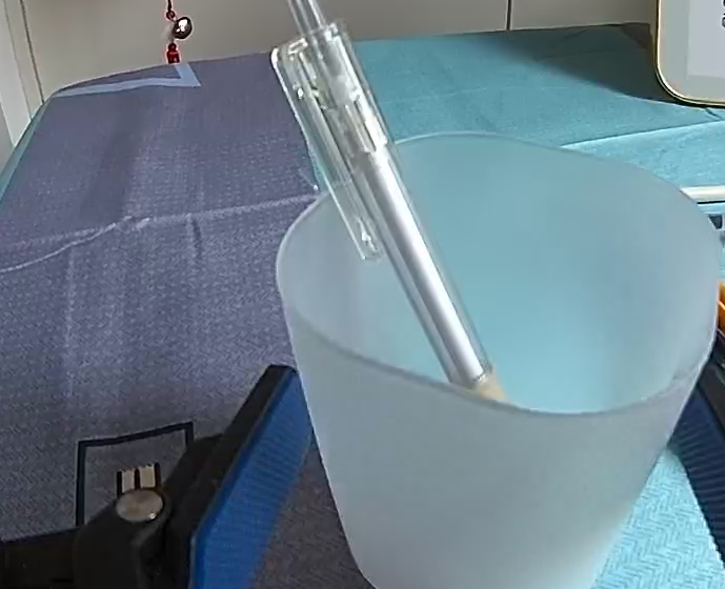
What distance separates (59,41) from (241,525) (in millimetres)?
645

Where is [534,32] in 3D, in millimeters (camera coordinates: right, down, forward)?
(123, -195, 438)

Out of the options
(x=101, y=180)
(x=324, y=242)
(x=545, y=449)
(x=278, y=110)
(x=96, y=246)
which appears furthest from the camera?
(x=278, y=110)

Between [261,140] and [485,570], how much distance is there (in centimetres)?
26.4

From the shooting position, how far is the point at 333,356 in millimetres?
87

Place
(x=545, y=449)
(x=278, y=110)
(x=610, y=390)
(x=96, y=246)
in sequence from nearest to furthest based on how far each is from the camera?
(x=545, y=449) < (x=610, y=390) < (x=96, y=246) < (x=278, y=110)

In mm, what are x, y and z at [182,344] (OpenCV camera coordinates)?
(-64, 18, 222)

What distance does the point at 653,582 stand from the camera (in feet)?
0.471

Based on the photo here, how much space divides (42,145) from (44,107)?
6.1cm

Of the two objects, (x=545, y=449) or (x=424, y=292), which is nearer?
(x=545, y=449)

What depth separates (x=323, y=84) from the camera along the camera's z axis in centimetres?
10.3

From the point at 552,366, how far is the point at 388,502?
0.189 feet

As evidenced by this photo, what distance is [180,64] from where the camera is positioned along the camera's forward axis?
41.5 cm

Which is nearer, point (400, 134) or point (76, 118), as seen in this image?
point (400, 134)

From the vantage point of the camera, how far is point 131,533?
0.255ft

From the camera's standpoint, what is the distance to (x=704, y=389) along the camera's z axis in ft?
0.318

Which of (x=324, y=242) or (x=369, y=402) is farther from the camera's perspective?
(x=324, y=242)

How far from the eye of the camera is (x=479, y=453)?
8.5 centimetres

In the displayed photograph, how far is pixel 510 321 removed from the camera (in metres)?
0.141

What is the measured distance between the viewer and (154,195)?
0.293 m

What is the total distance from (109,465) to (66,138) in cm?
23.4

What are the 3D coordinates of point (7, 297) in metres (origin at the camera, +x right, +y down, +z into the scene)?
(-0.151, 0.006, 0.243)

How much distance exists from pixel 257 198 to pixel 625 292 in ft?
0.647
